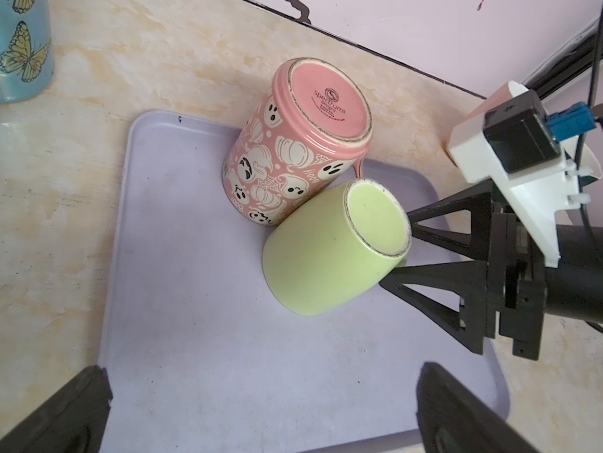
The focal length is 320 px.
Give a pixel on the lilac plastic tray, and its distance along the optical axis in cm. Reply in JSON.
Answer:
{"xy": [192, 376], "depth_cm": 22.1}

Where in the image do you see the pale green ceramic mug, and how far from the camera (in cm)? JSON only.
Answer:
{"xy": [332, 251], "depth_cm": 22.6}

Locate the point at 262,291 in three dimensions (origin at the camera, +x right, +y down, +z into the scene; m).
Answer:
(-0.034, 0.050, 0.272)

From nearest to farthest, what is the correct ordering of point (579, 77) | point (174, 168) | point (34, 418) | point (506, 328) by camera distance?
point (34, 418) < point (506, 328) < point (174, 168) < point (579, 77)

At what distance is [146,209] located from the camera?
244 millimetres

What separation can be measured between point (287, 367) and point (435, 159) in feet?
1.256

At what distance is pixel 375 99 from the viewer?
50.0 cm

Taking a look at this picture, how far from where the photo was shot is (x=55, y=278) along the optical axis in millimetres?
198

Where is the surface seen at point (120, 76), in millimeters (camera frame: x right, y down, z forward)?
(-174, -134, 280)

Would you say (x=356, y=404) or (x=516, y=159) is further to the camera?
(x=356, y=404)

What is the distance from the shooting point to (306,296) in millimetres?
259

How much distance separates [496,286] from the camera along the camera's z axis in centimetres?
21.9

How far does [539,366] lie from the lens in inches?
17.14

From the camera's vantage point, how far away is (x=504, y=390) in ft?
1.214

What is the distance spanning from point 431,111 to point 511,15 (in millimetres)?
244

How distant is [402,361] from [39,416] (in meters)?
0.304

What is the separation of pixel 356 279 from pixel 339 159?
7.7cm

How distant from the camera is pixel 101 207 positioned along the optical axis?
0.752 ft
